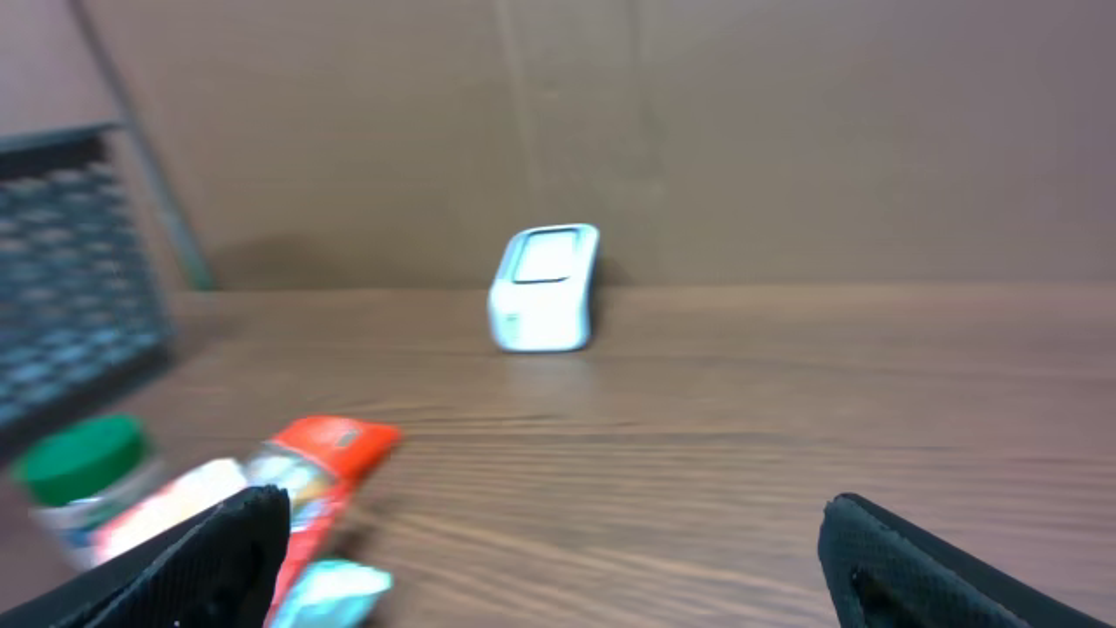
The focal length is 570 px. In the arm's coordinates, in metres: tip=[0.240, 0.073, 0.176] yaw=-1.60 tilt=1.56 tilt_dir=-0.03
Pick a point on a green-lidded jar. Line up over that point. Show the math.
Green-lidded jar: at (88, 471)
Where the gripper would land: below the image
Gap right in the image: about -0.315 m
Gap up in the image: about 0.200 m
Image right, in the arm's axes = (cos(yaw), sin(yaw)) = (cos(-1.60), sin(-1.60)) = (-0.029, -1.000)
Image up, in the arm's axes = (-sin(yaw), cos(yaw)) = (1.000, -0.029)
Move = gap right * image right + gap up * image up = -0.315 * (-0.029, -1.000) + 0.200 * (1.000, -0.029) = (0.209, 0.309) m
Target = tip + move = (0.240, 0.073) + (0.209, 0.309) = (0.449, 0.382) m
Distance to move = sqrt(0.209^2 + 0.309^2) = 0.373 m
Lined up to begin with (within 0.02 m)? 0.373 >= 0.02, so no
